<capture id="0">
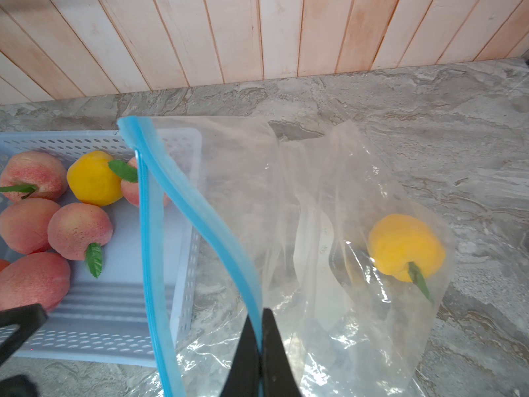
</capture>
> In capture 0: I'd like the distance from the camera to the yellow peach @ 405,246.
Looks like 0.273 metres.
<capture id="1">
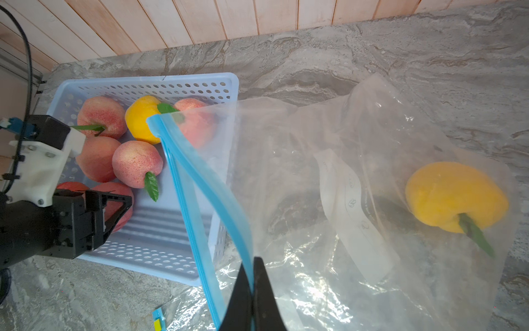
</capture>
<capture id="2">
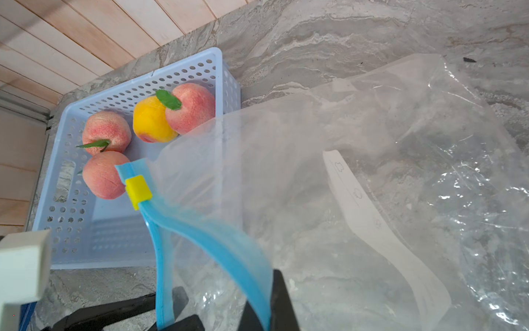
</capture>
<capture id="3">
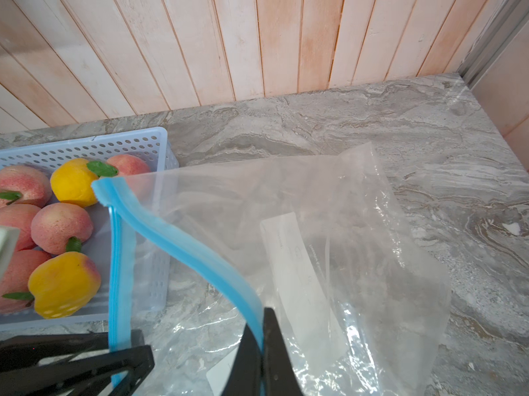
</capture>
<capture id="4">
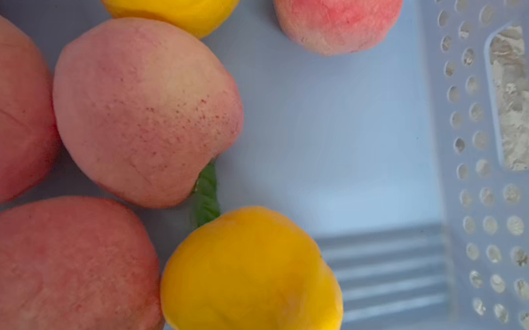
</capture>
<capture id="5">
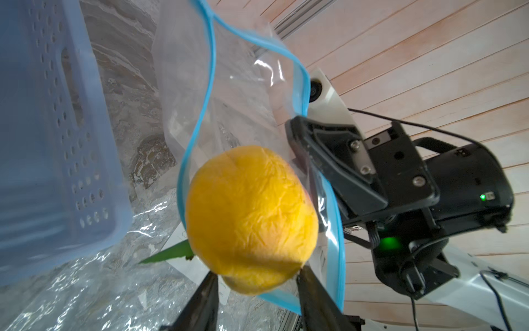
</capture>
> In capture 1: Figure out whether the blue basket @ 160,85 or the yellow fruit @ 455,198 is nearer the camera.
The yellow fruit, by the look of it.
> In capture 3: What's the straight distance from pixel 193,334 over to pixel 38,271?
approx 0.211 metres
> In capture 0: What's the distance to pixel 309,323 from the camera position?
The depth is 0.292 metres.
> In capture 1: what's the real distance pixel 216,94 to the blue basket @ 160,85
About 0.099 metres.
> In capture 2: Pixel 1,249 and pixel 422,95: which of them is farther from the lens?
Looks like pixel 422,95.
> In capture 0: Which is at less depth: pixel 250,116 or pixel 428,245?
The nearer one is pixel 428,245.
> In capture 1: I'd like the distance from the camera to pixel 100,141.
Pixel 100,141 sits about 0.311 metres away.
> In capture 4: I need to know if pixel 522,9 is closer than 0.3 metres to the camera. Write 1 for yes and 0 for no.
1
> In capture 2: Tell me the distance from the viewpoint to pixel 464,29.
Its depth is about 0.282 metres.
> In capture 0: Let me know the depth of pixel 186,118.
Approximately 0.419 metres.
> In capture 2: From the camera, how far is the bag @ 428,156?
I'd estimate 0.270 metres.
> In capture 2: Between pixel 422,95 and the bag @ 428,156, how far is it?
0.071 metres or so.
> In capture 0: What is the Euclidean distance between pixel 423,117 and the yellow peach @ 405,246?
I'd say 0.236 metres.
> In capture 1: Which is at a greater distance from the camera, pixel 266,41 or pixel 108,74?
That would be pixel 108,74.
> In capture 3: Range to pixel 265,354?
I'd say 0.069 metres.
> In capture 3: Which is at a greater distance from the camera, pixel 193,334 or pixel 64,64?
Pixel 64,64 sits farther back.
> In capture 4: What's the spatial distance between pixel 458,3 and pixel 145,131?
About 0.182 metres.
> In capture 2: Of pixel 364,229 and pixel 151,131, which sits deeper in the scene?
My answer is pixel 151,131.
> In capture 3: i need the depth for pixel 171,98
The camera is 0.477 metres from pixel 171,98.
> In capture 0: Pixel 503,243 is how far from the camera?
That's 0.307 metres.
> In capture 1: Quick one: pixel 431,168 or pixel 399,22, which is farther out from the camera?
Pixel 399,22 is the more distant one.
